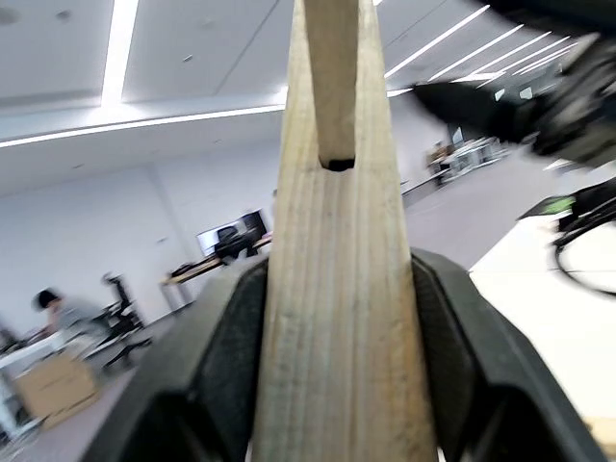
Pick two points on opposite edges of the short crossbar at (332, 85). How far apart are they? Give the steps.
Physical size ~ 1.1 cm
Opposite edges: (313, 85), (355, 85)
Apparent size = 355 - 313 = 42 px
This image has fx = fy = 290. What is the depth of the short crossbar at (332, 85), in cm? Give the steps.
Depth = focal length * physical size / apparent size = 290 * 1.1 / 42 = 7.6 cm
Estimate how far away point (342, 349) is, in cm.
7.2
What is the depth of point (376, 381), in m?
0.07
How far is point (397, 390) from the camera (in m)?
0.07
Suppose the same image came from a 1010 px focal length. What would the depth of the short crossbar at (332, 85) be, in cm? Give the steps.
Depth = focal length * physical size / apparent size = 1010 * 1.1 / 42 = 26.5 cm
